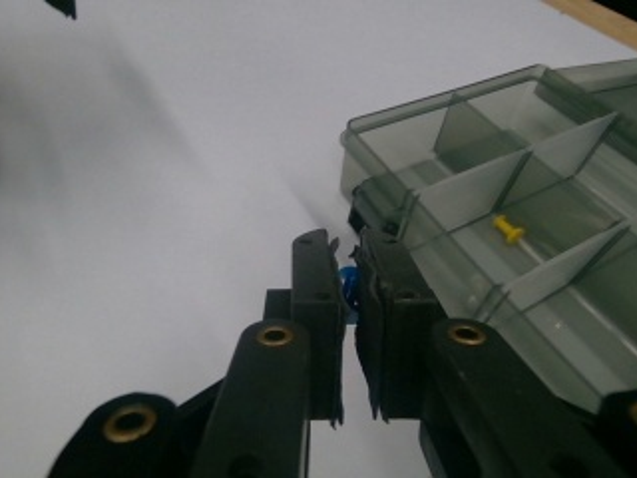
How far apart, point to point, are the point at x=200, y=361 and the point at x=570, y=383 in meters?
approx. 0.125m
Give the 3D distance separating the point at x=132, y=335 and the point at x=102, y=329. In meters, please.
approx. 0.013m
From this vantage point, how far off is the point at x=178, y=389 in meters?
approx. 0.157m
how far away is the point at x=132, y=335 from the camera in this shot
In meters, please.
approx. 0.168m
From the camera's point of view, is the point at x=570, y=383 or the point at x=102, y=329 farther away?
the point at x=102, y=329
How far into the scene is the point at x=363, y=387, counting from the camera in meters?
approx. 0.163m
